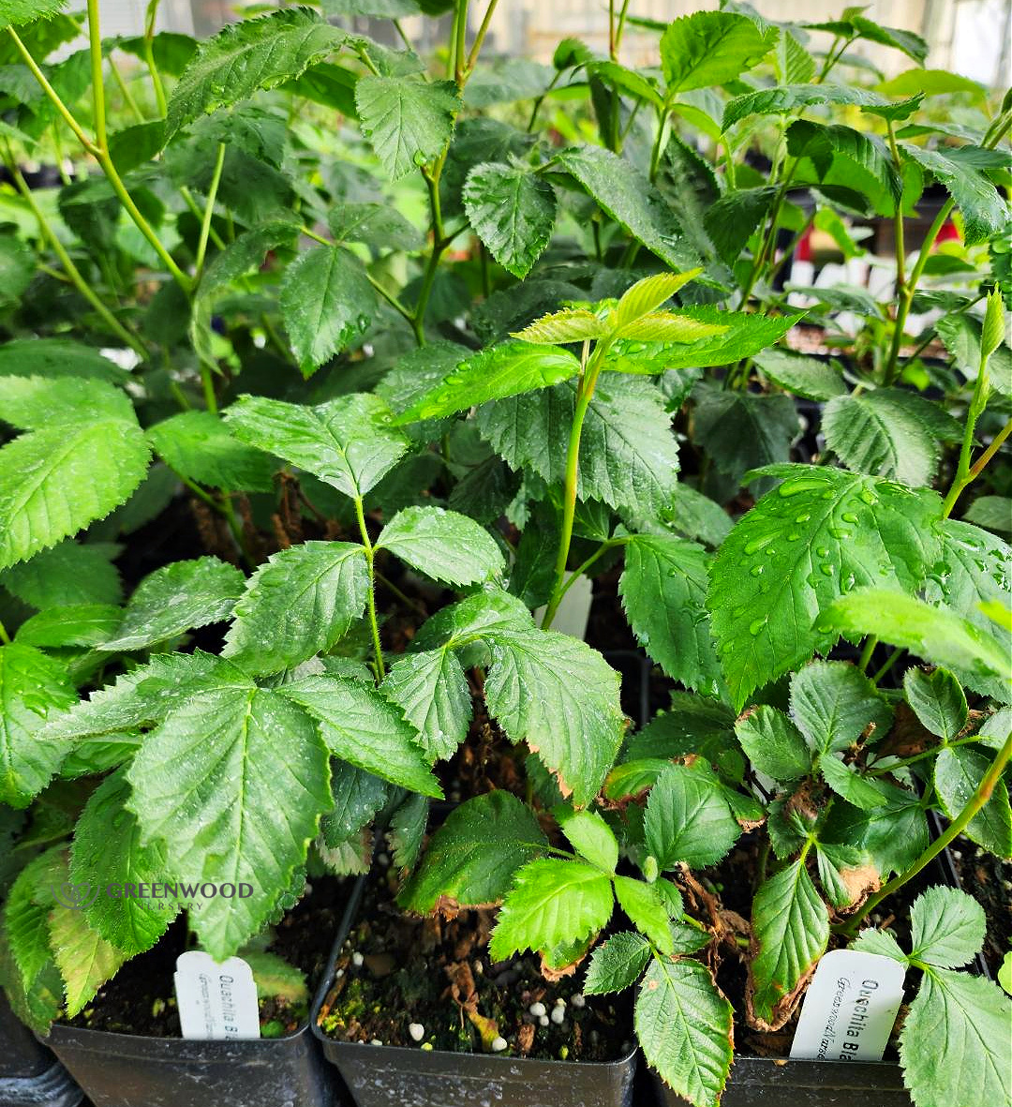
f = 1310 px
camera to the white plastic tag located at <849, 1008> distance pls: Roughly 15.8 in.
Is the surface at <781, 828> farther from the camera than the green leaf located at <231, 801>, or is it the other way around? The surface at <781, 828>.
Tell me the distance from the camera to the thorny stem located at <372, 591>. That's 15.7 in.
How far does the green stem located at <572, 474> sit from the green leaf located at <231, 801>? Close to 5.5 in.
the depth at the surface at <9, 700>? About 15.8 in from the camera.
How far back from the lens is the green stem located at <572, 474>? 15.4 in from the camera.
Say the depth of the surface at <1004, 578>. Somewhere near 15.2 in.
